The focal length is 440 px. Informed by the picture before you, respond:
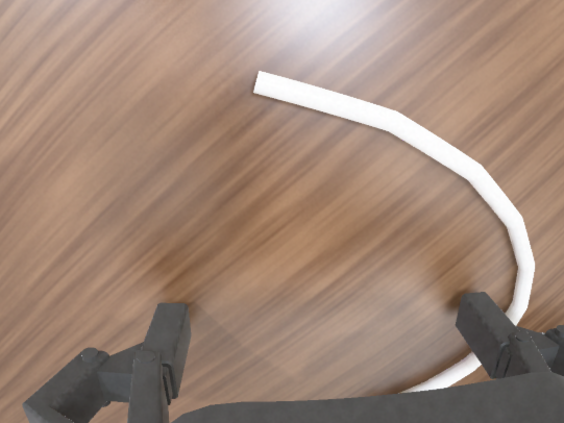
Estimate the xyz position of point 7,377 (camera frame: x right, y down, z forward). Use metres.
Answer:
(-0.108, 0.067, 0.140)

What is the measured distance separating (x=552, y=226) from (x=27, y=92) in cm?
17.5

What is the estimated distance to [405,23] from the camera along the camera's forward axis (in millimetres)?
110

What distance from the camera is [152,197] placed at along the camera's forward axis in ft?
0.398

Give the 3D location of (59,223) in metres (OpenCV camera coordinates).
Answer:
(-0.068, 0.004, 0.122)

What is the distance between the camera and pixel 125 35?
107 mm

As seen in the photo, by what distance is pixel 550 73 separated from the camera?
0.380 ft

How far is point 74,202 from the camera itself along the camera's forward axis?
0.120 metres

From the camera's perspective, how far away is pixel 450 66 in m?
0.114

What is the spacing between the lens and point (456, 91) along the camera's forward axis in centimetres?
11.6

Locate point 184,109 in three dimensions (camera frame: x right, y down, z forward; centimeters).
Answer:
(-2.7, -2.8, 11.4)

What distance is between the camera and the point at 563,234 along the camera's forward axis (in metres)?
0.134

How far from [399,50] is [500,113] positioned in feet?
0.124

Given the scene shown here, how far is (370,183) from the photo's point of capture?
0.406 ft
